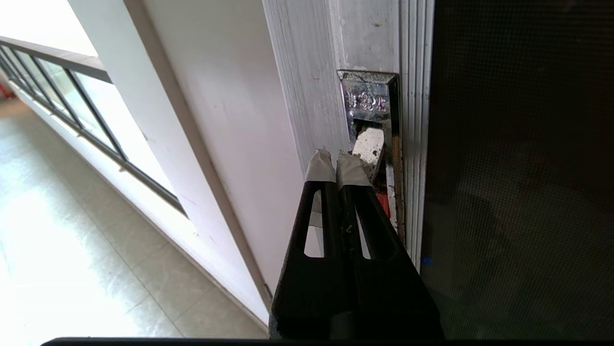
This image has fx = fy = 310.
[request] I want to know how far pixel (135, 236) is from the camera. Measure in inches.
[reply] 85.8 inches.
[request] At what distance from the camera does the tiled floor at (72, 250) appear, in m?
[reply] 2.171 meters.
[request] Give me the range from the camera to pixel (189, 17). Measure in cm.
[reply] 50.4 centimeters.
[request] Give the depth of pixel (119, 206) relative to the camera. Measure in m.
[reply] 2.416 meters.
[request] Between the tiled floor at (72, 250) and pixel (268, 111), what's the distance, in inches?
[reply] 94.5 inches.
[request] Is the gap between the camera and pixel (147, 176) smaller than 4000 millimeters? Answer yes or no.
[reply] Yes.
